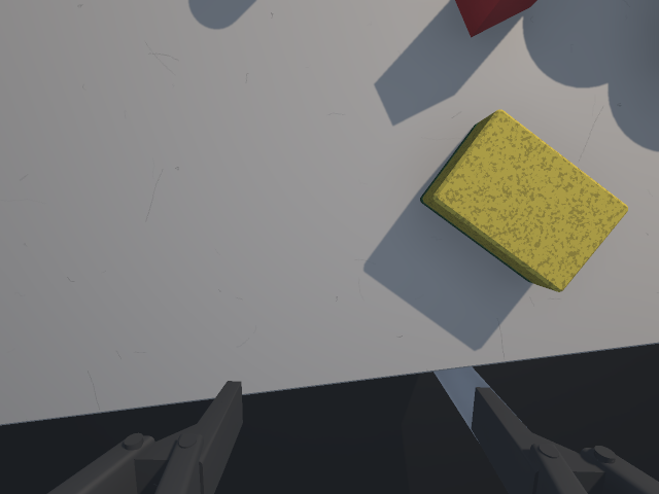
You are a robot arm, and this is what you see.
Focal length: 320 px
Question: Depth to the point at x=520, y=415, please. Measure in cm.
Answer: 120.1 cm

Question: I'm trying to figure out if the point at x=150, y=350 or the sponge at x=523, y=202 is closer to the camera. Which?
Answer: the sponge at x=523, y=202

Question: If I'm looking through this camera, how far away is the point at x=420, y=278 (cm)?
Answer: 23.0 cm

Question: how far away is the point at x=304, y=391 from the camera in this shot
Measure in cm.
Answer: 120.2 cm

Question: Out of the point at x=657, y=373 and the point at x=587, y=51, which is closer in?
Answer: the point at x=587, y=51

